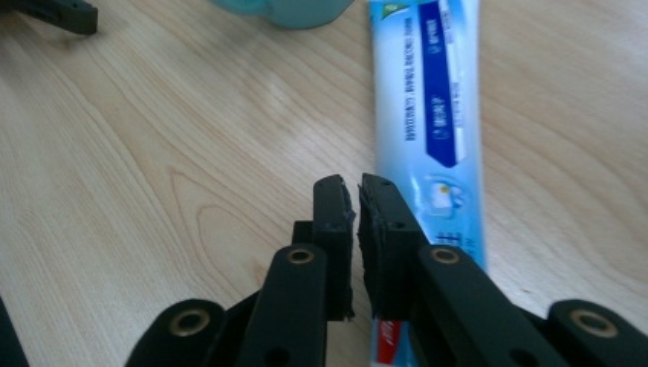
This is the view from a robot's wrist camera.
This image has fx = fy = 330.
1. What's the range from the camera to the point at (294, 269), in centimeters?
6.7
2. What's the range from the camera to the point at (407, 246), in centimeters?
7.3
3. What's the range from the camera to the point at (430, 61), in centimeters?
13.9
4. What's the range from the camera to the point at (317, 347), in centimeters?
4.9
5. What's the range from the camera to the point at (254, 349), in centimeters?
4.8
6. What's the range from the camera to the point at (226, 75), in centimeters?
19.2
